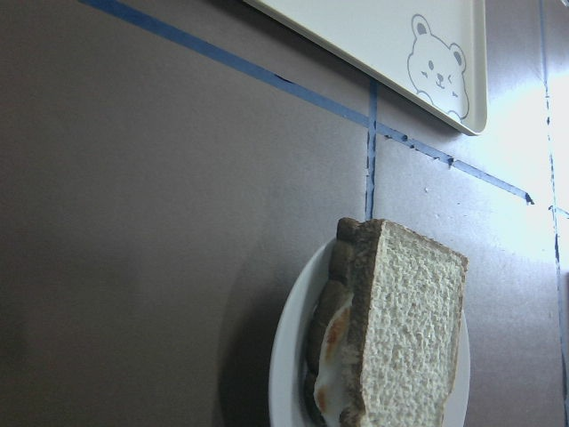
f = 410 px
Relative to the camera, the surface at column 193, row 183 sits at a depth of 24 cm.
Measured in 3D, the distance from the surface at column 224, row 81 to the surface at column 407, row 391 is 22 cm.
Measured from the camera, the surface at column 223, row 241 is 25 cm away.
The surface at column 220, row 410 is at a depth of 23 cm.
